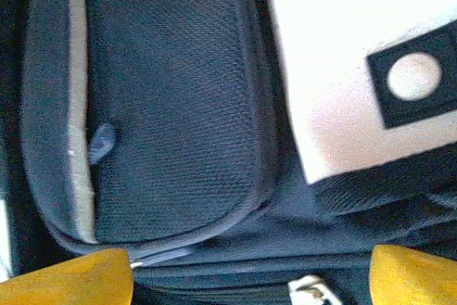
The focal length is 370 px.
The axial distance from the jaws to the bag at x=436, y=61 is 4 centimeters.
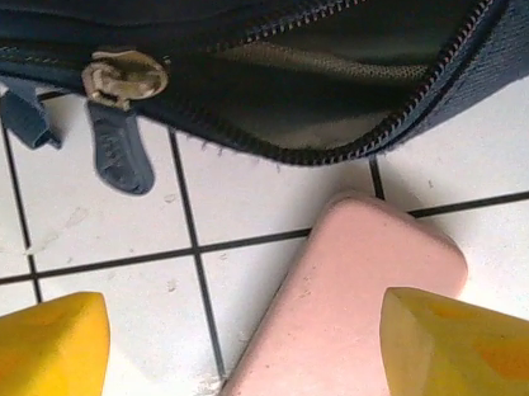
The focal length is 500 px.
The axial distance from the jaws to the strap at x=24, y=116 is 19 centimeters.
